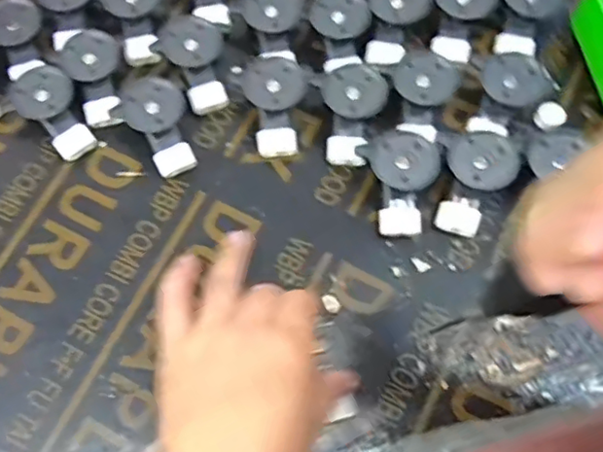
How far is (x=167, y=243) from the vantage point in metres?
0.404

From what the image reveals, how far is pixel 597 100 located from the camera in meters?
0.484

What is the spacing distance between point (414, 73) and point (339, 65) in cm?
5.3

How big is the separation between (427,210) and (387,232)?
3.5 centimetres

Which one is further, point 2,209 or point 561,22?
point 561,22

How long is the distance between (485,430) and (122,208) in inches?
11.04

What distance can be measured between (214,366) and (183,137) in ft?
0.686

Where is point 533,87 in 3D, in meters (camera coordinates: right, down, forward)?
(0.153, -0.091, 0.457)

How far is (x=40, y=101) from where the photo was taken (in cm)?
40.7

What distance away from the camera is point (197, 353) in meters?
0.287

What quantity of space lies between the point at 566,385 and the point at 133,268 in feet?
0.948

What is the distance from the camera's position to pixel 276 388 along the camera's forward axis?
275mm

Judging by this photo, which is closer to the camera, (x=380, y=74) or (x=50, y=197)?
(x=50, y=197)

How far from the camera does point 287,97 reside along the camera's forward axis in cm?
43.6

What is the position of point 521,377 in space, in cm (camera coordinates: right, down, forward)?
(13.7, 9.9, 39.8)

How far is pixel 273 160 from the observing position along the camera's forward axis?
44.1 cm

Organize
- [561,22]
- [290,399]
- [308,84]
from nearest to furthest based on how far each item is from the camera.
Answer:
[290,399] → [308,84] → [561,22]

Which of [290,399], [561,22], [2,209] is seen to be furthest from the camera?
[561,22]

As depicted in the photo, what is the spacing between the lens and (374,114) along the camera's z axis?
0.436 m

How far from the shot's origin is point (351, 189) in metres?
0.439

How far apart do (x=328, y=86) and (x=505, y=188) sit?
137 millimetres

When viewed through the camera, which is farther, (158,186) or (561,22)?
(561,22)

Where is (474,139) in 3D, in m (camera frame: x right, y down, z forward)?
(0.111, -0.055, 0.434)
